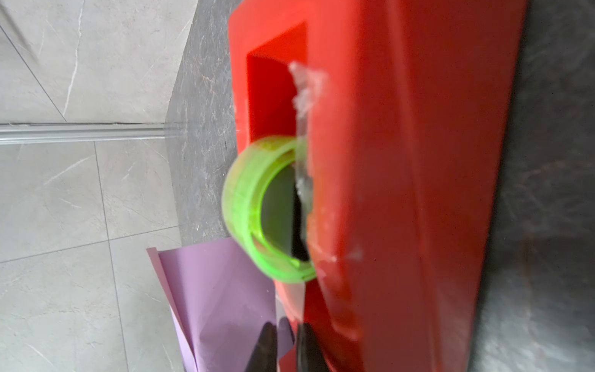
The spot at (x=259, y=13) is less than 30 millimetres from camera, true? Return a boolean.
=> False
Kindly provide the distance between the spot at (x=579, y=112) and the spot at (x=30, y=287). A rough figure will do. Write numbers in words.
=> Nine hundred twenty-nine millimetres.
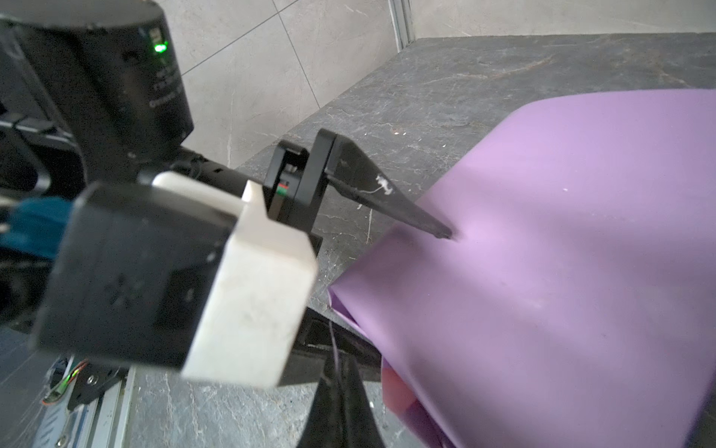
The spot at (x=497, y=241) is less than 200 millimetres from camera, true? Return a boolean.
=> True
Kindly provide the distance between the spot at (x=497, y=241) and the spot at (x=453, y=195). A rough figure will do. Write numbers in words.
=> Forty-four millimetres.
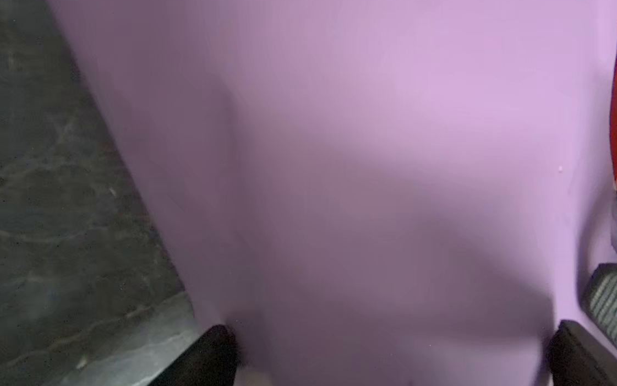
The spot at (x=28, y=89) is less than 40 millimetres from camera, true? Return a boolean.
=> False
Kindly provide the distance between the spot at (x=28, y=89) and the spot at (x=545, y=367). A rough figure will do. Write numbers in words.
=> One hundred forty-two millimetres.
